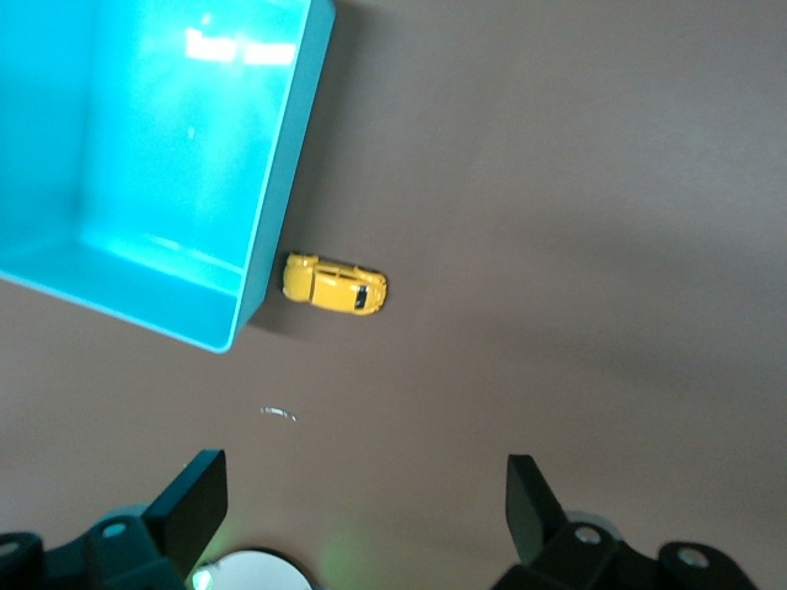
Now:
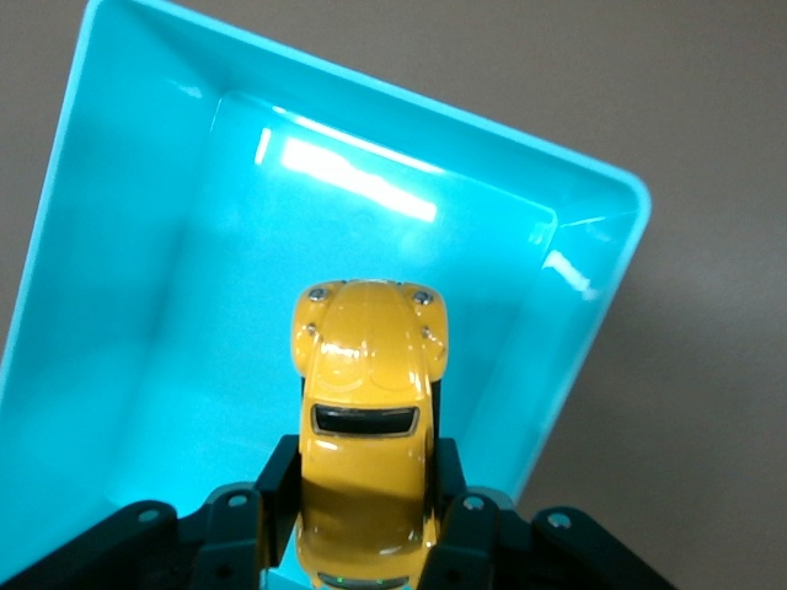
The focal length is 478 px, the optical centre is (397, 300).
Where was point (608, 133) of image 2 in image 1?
out of view
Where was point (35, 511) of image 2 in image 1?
[26, 226]
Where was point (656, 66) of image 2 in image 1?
out of view
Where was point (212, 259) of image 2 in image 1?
[115, 62]
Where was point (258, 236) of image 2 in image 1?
[143, 42]
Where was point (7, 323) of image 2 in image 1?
out of view
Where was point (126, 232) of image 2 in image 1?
[45, 33]
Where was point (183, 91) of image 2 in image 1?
out of view
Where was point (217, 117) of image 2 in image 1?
out of view
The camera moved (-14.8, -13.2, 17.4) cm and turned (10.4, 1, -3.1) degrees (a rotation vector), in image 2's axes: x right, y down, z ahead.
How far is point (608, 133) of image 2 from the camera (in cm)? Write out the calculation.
In image 1: out of view, so can't triangulate
Estimated depth ≈ 27.6 cm
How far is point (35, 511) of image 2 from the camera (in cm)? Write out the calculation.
In image 1: (26, 226)
Lens distortion: small
Without the rotation = (26, 226) rotated by (-10.4, -1, 3.1) degrees = (20, 293)
Shift in y = 293 - 511 = -218 px
Pixels from centre = 293 - 300 = -7 px
Depth = (focal length × move down - pixels from centre × move ahead) / shift = (478 × (-13.2) - (-7) × 17.4) / (-218) = (-6309.6 - (-121.8)) / (-218) = -6187.8 / (-218) = 28.4 cm
